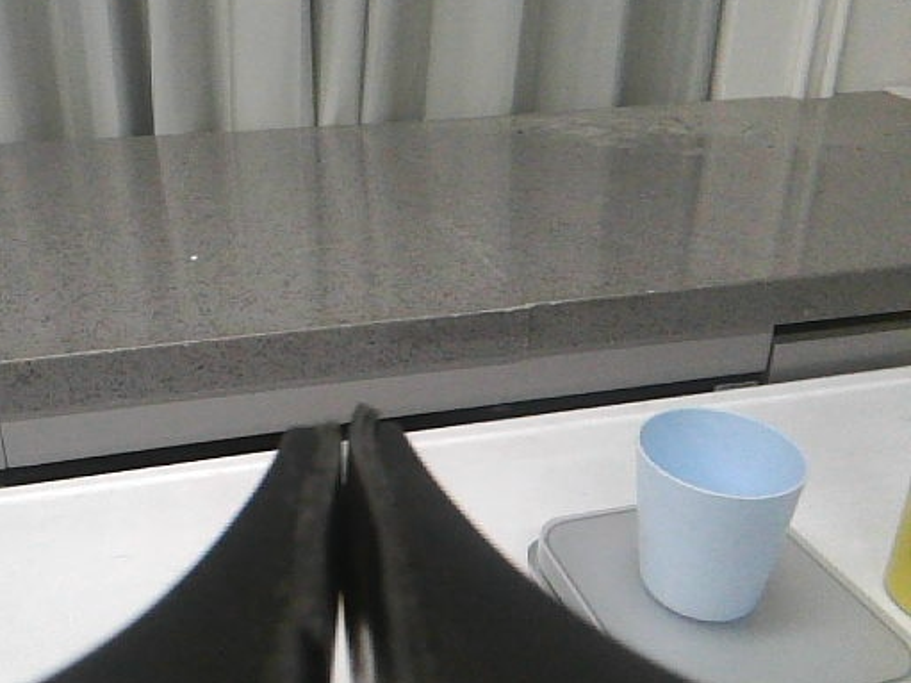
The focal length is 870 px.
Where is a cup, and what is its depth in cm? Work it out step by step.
Location: (719, 471)
Opposite edges: (671, 608), (735, 416)
Size in the image = sqrt((735 - 671)**2 + (608 - 416)**2) = 202 px
True size ~ 10.1 cm
Distance from the camera = focal length * true size / size in the image = 870 * 10.1 / 202 = 43.5 cm
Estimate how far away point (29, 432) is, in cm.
59.9
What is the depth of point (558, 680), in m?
0.063
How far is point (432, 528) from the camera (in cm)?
9.0
